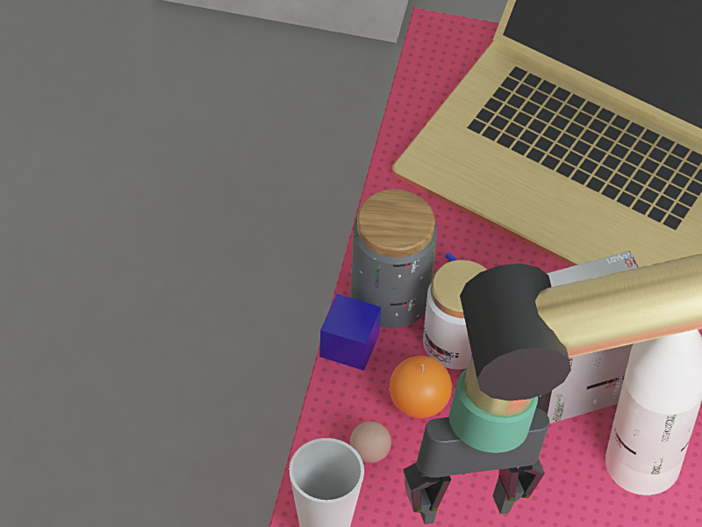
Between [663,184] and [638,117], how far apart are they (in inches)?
3.90

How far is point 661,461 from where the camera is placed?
2.019m

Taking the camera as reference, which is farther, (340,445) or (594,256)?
(594,256)

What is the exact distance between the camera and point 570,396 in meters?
2.086

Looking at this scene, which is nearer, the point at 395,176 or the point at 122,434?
the point at 395,176

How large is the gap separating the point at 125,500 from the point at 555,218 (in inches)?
33.43

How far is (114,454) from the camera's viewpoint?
285.4 cm

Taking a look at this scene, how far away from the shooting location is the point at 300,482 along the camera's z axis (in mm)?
2001

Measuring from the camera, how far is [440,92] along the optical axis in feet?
7.805

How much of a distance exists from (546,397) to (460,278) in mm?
147

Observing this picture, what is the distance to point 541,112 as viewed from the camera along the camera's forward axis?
92.43 inches

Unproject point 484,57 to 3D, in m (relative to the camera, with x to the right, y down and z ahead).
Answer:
(0.155, -0.238, 2.397)

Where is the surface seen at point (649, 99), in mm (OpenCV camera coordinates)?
(338, -185, 2348)

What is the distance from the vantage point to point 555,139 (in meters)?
2.325

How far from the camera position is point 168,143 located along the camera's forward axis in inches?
125.41

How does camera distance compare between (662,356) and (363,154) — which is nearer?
(662,356)

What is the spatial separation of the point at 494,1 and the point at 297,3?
1.086 ft
